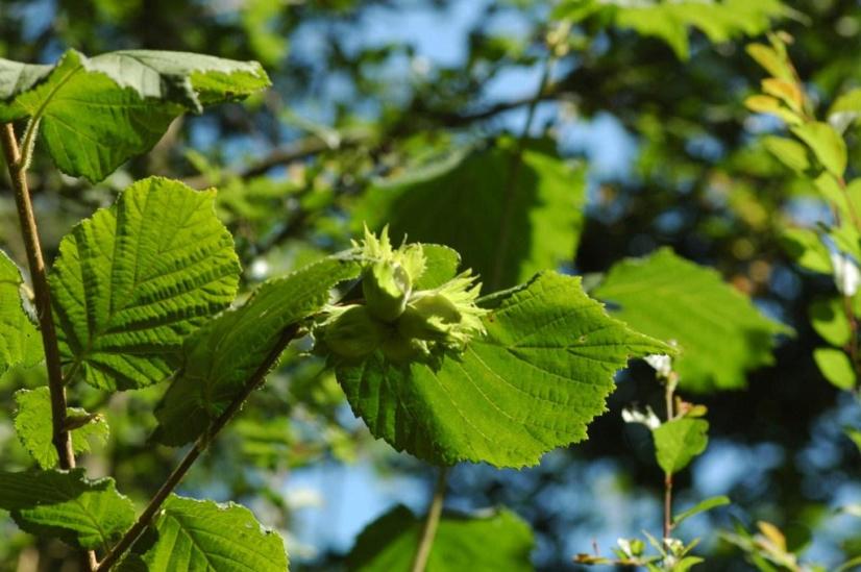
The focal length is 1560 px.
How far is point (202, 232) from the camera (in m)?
0.469
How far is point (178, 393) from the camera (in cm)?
47.4
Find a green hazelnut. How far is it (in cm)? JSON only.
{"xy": [386, 290], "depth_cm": 44.0}
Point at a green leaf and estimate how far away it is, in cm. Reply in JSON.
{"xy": [501, 381], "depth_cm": 48.4}
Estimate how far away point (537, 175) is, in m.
0.969
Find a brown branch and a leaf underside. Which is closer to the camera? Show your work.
Brown branch: pixel (363, 138), depth ≈ 119.7 cm
Leaf underside: pixel (140, 283), depth ≈ 47.3 cm
Comparison: 47.3 < 119.7
Closer to the camera: leaf underside
